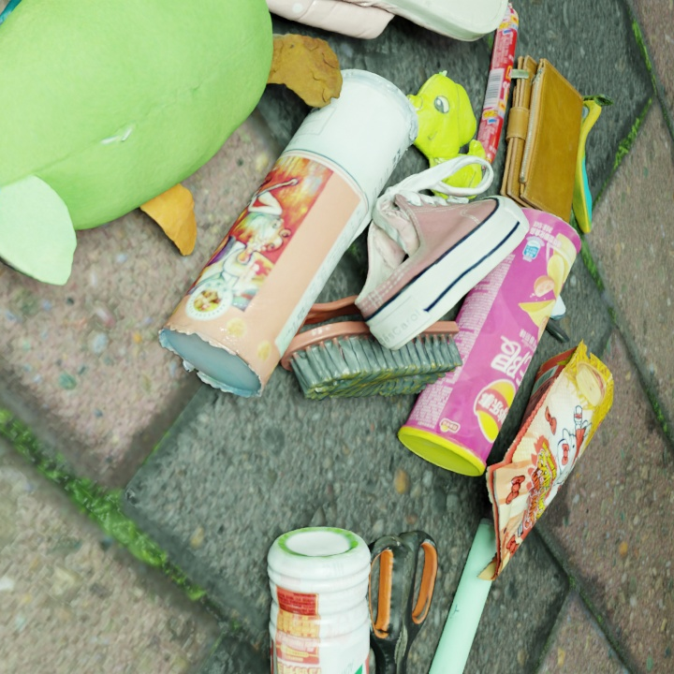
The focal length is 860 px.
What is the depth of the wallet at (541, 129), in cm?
77.4
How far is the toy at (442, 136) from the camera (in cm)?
67.5
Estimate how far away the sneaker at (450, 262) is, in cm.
60.0
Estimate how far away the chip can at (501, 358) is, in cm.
68.2
